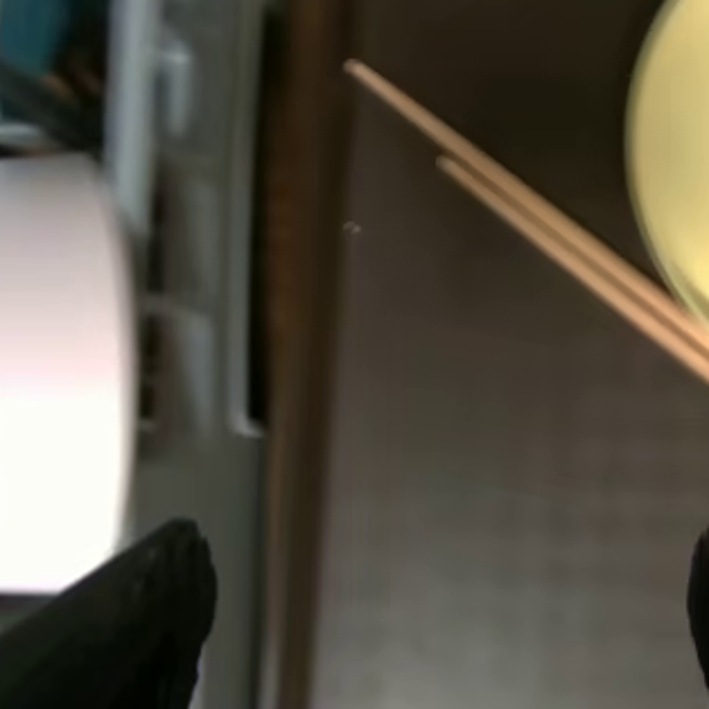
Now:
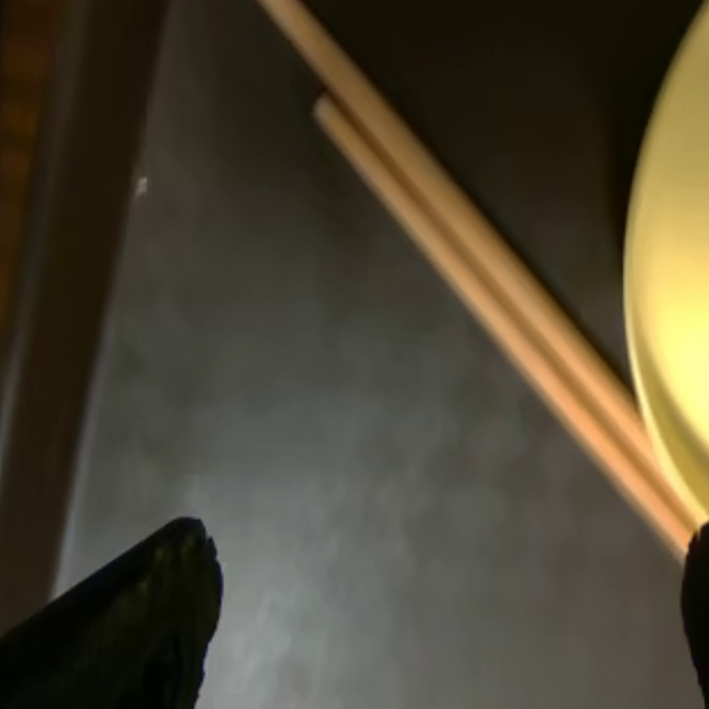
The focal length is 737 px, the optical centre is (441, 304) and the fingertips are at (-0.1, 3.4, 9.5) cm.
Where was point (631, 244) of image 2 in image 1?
[637, 203]
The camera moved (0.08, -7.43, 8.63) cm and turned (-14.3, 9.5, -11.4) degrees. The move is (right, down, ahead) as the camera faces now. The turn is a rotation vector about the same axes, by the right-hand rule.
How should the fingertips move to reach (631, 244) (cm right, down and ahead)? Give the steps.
Match in image 1: (637, 203)
Lens distortion: small
With the camera's turn undone = (637, 203) rotated by (14.3, -9.5, 11.4) degrees = (554, 43)
Parallax in y = 43 - 244 = -201 px
Pixels from centre = 43 - 304 = -261 px
Depth = (focal length * move down - pixels from centre * move ahead) / parallax = (737 * (-7.43) - (-261) * 8.63) / (-201) = (-5475.91 - (-2252.43)) / (-201) = -3223.48 / (-201) = 16.0 cm
Right of the camera = (x - centre x) * depth / focal length = (631 - 441) * 16.0 / 737 = 4.1 cm
Down from the camera = (y - centre y) * depth / focal length = (244 - 304) * 16.0 / 737 = -1.3 cm
From the fingertips = (right, down, depth) - fingertips = (4.1, -1.3, 16.0) - (-0.1, 3.4, 9.5) = (4.2, -4.7, 6.5) cm
Between the fingers? no
